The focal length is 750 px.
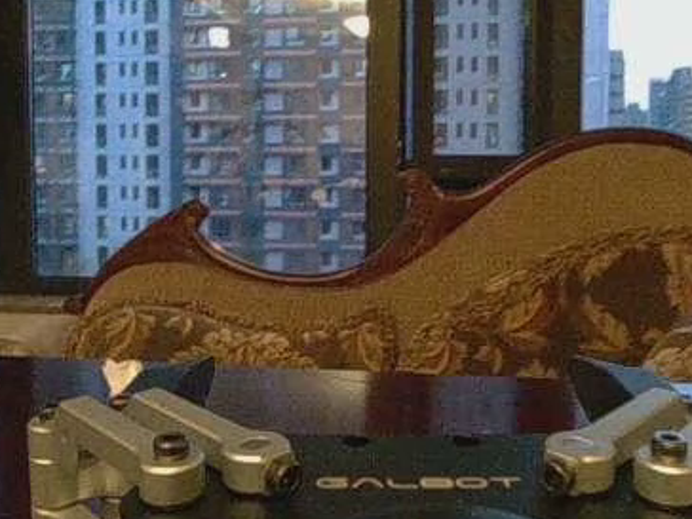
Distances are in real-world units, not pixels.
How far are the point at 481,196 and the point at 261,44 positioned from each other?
985mm

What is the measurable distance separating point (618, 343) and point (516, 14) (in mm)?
1140

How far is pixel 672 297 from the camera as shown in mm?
1360

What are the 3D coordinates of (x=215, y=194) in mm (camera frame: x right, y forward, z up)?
(-409, 2336, 208)

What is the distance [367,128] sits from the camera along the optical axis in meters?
2.247

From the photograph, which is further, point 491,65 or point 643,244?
point 491,65

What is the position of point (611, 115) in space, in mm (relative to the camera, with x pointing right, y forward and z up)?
(777, 2135, 426)

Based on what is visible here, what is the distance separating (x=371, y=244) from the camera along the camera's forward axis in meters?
2.306

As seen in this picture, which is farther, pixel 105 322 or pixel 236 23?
pixel 236 23

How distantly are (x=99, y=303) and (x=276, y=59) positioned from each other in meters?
0.945

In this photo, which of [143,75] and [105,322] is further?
[143,75]

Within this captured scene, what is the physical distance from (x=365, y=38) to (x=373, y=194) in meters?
0.475

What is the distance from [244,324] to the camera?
62.92 inches

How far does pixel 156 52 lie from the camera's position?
7.485 ft

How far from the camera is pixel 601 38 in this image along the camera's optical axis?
210.4 cm

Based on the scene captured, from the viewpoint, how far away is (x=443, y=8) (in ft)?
6.964

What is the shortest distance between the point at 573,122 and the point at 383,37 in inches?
24.42

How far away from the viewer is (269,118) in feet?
7.484

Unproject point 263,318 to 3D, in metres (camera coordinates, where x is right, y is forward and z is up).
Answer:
(-0.179, 1.627, -0.124)

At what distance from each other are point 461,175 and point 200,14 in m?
0.944

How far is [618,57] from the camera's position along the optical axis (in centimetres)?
210.7
